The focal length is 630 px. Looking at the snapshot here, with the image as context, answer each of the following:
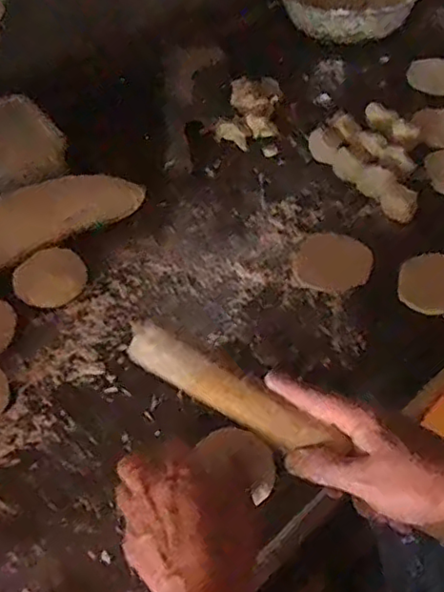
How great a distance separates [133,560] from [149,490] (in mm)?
45

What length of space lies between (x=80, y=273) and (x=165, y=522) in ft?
1.019

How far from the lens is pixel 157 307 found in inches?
24.38

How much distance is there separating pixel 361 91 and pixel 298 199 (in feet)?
0.835

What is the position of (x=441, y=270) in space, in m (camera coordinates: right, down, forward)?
(0.223, -0.026, 0.618)

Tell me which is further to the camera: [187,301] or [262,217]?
[262,217]

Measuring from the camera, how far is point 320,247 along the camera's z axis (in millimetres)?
663

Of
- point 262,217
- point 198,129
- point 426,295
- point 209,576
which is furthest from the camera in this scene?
point 198,129

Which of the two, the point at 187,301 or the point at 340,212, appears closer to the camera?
the point at 187,301

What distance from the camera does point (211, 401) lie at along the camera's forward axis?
47.0 centimetres

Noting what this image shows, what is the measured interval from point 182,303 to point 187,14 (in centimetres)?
46.3

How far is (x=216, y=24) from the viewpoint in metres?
0.881

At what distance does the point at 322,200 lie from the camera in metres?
0.712

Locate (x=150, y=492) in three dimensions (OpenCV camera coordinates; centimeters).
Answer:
(-4.8, 13.3, 42.8)

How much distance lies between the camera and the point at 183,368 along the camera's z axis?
481 mm

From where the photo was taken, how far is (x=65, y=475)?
0.513 meters

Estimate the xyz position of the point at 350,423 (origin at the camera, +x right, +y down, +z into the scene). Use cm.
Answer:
(8.8, 8.7, 42.0)

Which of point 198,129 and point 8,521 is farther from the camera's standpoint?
point 198,129

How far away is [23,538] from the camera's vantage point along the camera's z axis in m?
0.481

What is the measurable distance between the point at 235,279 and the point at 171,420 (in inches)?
6.57

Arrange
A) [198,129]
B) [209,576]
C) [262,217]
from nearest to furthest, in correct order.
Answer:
[209,576] → [262,217] → [198,129]

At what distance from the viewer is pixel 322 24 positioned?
0.918m

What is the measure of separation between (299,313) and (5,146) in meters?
0.387
